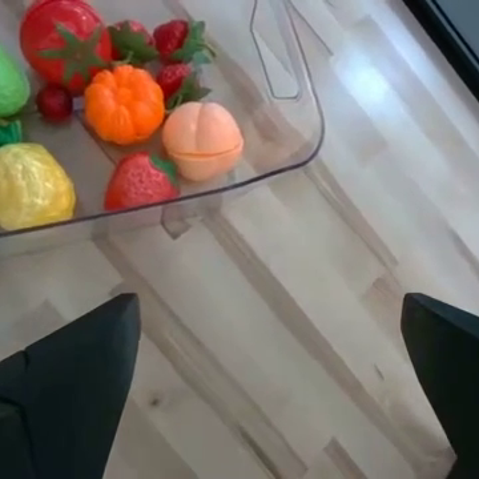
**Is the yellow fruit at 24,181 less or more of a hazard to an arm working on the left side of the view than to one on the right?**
more

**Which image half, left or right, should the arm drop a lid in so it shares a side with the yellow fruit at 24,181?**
left

